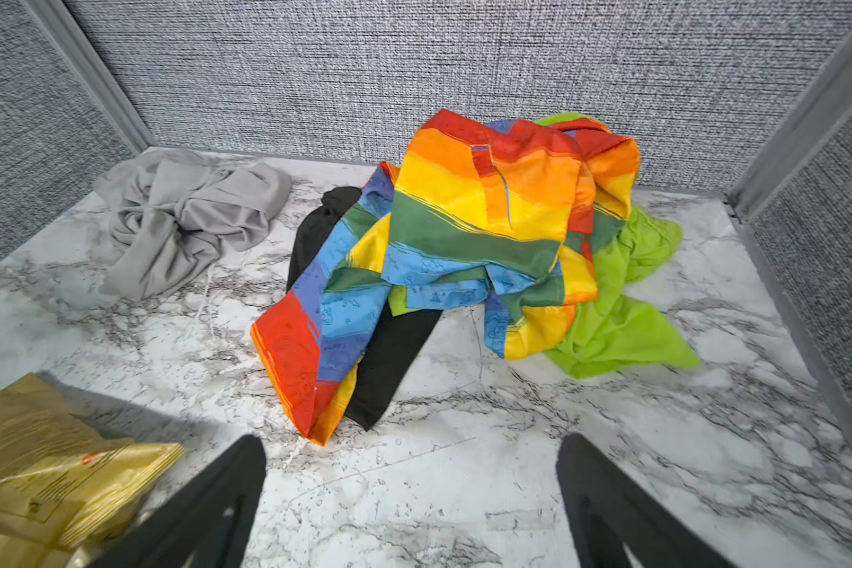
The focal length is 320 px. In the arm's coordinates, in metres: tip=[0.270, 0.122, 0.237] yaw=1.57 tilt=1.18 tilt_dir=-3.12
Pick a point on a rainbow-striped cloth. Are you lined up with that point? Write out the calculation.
Rainbow-striped cloth: pixel (468, 226)
Going straight down, the gripper lands at: (427, 528)
Gap right in the picture: about 0.057 m
Gap up in the picture: about 0.241 m
Picture right, in the arm's axes = (cos(yaw), sin(yaw)) = (cos(1.57), sin(1.57)) = (0.001, 1.000)
Picture up, in the arm's axes = (-sin(yaw), cos(yaw)) = (-1.000, 0.001)
Move = gap right * picture right + gap up * picture up = 0.057 * (0.001, 1.000) + 0.241 * (-1.000, 0.001) = (-0.241, 0.057) m
New position = tip + move = (0.270, 0.122) + (-0.241, 0.057) = (0.029, 0.179) m
Length of the move = sqrt((-0.241)^2 + 0.057^2) = 0.248 m
Lined up (within 0.02 m)? 0.248 >= 0.02, so no
